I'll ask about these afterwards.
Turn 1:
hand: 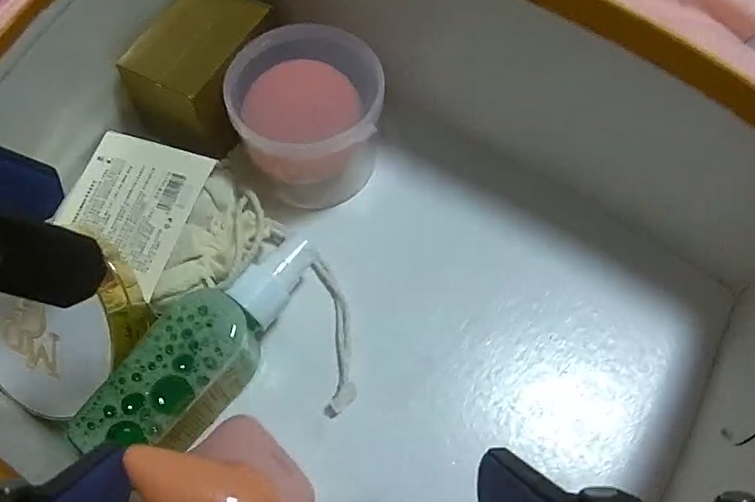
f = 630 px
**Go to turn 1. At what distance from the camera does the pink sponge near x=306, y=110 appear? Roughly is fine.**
9 inches from the camera.

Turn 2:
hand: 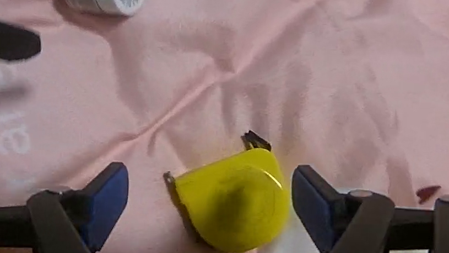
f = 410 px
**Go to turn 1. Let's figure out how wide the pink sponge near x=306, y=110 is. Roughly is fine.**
My estimate is 2 inches.

